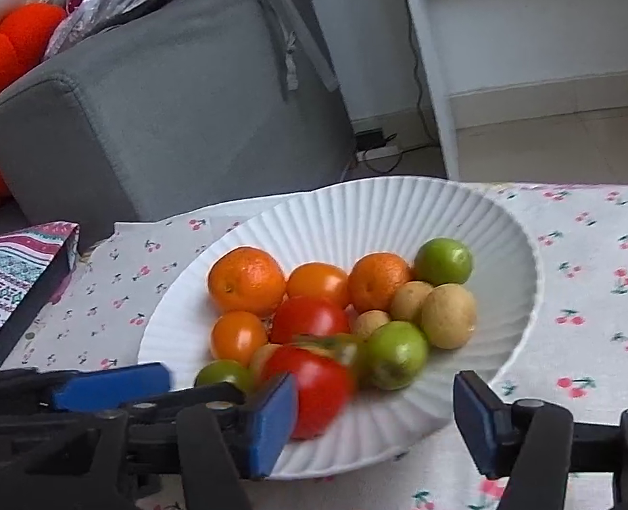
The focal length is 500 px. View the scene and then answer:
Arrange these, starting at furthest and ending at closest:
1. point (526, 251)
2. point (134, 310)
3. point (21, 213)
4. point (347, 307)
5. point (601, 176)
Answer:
point (601, 176), point (21, 213), point (134, 310), point (347, 307), point (526, 251)

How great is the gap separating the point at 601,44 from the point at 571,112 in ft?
0.654

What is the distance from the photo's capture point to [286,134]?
2.705 feet

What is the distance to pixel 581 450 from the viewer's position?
0.268 ft

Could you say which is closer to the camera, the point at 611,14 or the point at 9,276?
the point at 9,276

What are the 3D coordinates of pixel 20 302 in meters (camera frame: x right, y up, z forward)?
(-0.281, -0.043, 0.419)

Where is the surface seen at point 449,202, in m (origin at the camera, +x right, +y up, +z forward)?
(0.078, 0.031, 0.281)

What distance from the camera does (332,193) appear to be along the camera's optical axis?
328 millimetres

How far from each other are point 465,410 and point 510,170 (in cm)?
99.6

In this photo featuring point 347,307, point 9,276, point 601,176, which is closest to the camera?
point 347,307

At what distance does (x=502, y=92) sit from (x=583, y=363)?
111.1 cm

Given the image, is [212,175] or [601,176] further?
[601,176]

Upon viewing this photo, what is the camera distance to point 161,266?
0.417 metres

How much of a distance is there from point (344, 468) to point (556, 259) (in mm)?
181

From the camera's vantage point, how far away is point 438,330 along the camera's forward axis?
205 millimetres

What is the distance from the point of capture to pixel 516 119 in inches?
46.63

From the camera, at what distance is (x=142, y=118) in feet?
1.623

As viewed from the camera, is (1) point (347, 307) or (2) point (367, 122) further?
(2) point (367, 122)

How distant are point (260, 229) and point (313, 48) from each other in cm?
56.1

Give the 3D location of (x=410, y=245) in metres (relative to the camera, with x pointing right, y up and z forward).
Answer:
(0.055, 0.006, 0.286)

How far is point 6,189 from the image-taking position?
58.6 cm

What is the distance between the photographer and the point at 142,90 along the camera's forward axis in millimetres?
495

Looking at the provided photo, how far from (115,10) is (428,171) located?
0.747 m
